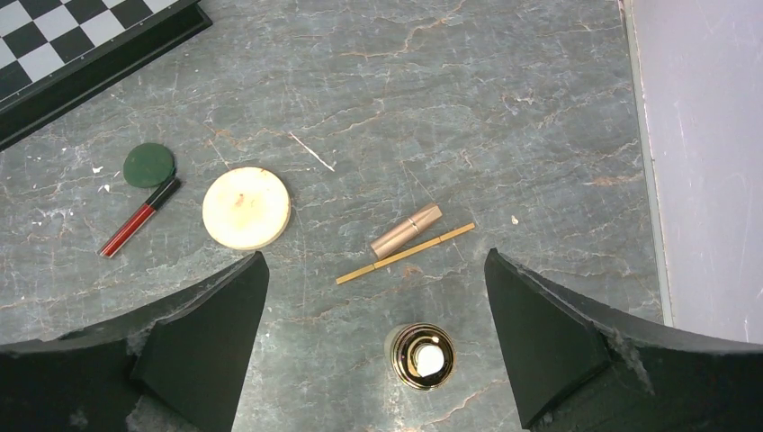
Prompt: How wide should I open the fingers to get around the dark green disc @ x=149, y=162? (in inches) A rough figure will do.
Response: Maybe 2 inches.

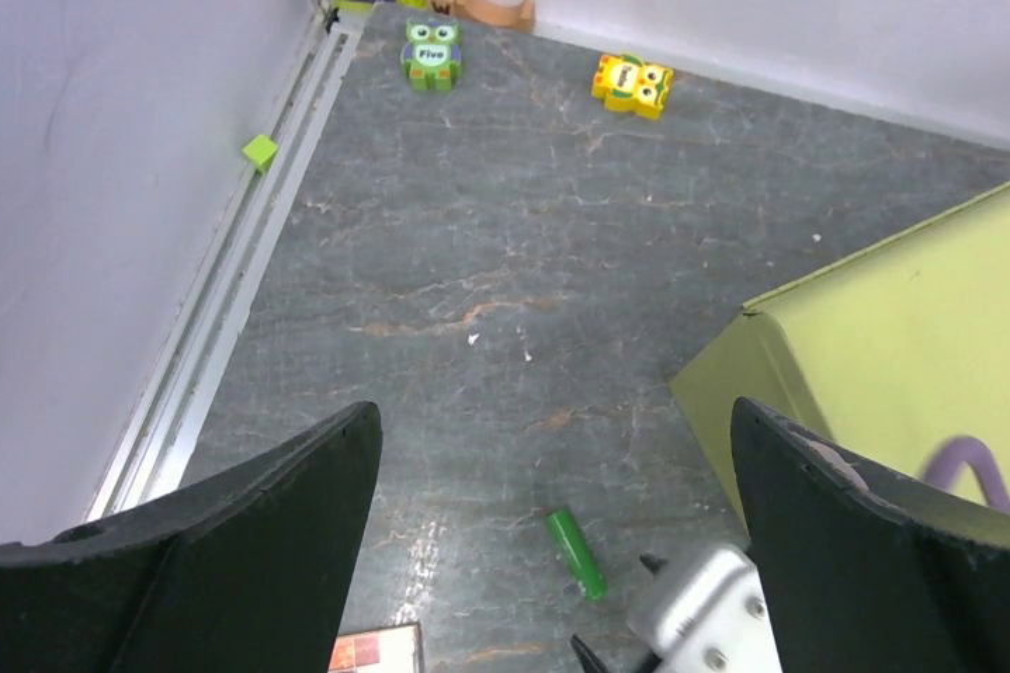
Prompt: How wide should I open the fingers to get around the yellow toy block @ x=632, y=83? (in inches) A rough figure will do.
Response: Maybe 3 inches.

